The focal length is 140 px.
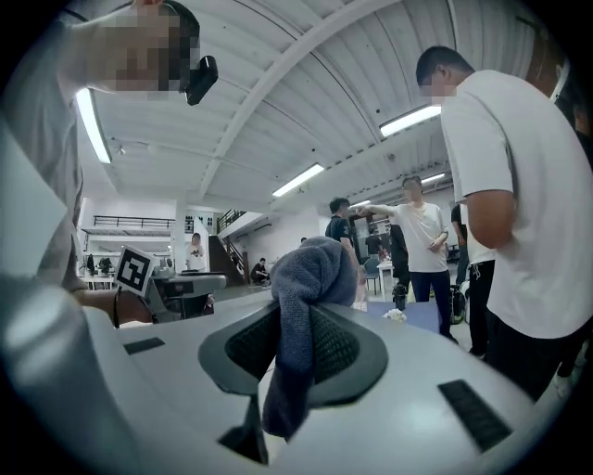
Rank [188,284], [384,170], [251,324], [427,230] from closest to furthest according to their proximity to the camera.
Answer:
[251,324]
[188,284]
[427,230]
[384,170]

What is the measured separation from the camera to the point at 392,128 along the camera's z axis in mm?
1301

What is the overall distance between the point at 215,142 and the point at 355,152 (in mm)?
2464

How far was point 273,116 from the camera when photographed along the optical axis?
1.49 meters

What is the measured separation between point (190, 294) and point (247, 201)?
4004 millimetres

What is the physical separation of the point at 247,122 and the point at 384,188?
4.07 meters

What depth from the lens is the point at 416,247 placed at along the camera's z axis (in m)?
1.02

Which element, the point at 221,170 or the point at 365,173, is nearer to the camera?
the point at 221,170

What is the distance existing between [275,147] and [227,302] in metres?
3.51

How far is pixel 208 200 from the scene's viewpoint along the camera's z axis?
3105mm

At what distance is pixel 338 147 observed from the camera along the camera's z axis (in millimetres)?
2228

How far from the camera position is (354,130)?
183.6cm

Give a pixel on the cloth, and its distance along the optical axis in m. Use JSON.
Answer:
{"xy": [303, 298], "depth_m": 0.093}

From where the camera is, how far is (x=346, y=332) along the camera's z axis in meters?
0.06

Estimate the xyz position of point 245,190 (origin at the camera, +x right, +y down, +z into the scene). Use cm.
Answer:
(-131.1, -109.7, 331.1)

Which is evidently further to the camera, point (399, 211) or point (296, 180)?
point (296, 180)

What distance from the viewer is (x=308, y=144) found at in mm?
2102

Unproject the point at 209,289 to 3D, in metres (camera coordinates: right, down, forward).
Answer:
(-0.151, 0.096, 0.211)
